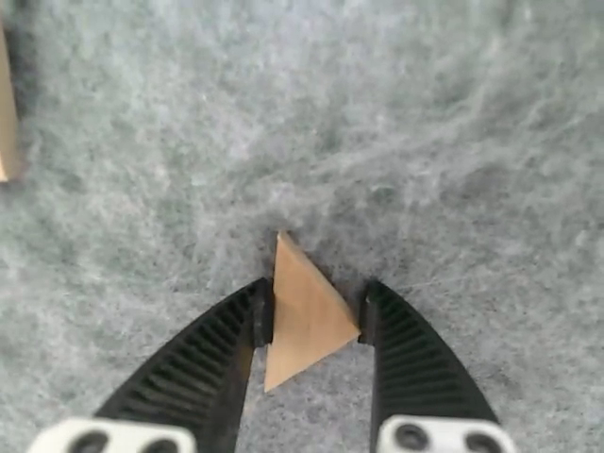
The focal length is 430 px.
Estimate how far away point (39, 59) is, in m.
0.10
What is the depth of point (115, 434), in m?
0.07
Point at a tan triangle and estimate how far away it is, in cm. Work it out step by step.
Position in the image: (302, 326)
Endpoints: (274, 311), (354, 318)
Size in pixels = sqrt((354 - 274)^2 + (318 - 311)^2) = 80 px
Real size: about 2.1 cm
Distance from the camera = focal length * real size / size in pixels = 430 * 2.1 / 80 = 11.3 cm
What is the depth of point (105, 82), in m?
0.10
